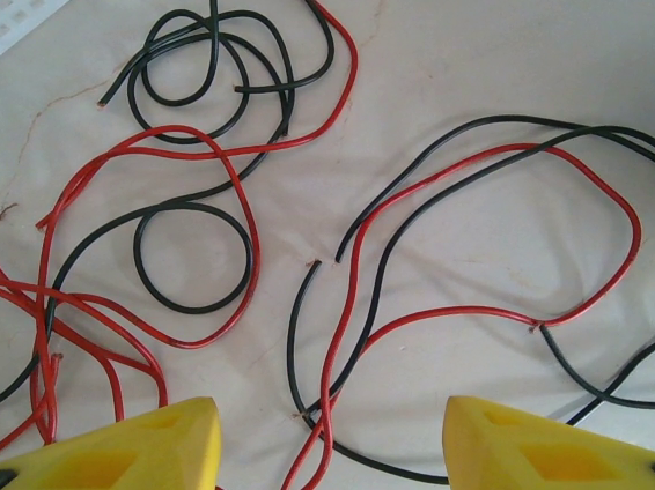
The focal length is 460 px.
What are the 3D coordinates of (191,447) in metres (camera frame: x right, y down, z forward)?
(-0.023, 0.035, 0.076)

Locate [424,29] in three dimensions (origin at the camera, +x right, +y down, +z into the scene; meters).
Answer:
(0.050, -0.111, 0.235)

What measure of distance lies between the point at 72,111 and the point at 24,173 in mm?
39

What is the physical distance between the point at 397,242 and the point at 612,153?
0.116m

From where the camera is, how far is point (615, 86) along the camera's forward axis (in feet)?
0.751

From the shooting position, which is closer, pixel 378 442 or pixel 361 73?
pixel 378 442

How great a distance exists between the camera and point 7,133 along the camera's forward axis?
0.743ft

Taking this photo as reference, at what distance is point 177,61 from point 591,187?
21.5 centimetres

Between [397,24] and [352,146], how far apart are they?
7.0 centimetres

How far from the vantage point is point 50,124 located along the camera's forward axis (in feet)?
0.745

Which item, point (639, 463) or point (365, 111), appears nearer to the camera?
point (639, 463)

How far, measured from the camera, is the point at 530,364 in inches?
8.13

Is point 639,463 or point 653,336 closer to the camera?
point 639,463

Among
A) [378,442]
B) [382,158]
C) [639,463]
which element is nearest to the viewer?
[639,463]

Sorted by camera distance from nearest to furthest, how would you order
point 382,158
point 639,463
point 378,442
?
point 639,463, point 378,442, point 382,158

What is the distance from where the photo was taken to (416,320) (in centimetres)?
21.0

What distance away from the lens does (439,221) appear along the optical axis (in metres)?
0.218

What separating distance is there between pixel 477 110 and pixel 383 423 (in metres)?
0.157

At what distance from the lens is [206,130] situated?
0.740 ft

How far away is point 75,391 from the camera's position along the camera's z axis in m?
0.205

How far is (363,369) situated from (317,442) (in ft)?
0.125

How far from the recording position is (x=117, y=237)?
8.56 inches

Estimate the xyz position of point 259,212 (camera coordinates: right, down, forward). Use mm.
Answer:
(-33, -16, 219)
